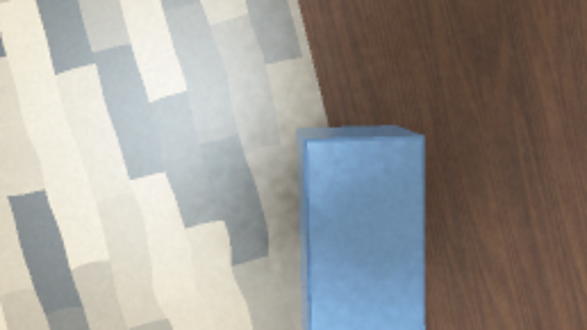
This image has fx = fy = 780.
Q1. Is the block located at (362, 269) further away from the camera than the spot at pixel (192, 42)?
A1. nope

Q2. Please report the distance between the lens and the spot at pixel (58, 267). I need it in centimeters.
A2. approximately 35.1 centimeters

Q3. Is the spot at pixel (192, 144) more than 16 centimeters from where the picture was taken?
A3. yep

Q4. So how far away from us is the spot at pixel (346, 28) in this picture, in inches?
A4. approximately 13.6 inches

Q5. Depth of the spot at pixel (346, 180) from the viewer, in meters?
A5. approximately 0.285 meters

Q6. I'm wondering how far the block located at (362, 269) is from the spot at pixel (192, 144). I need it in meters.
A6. approximately 0.104 meters

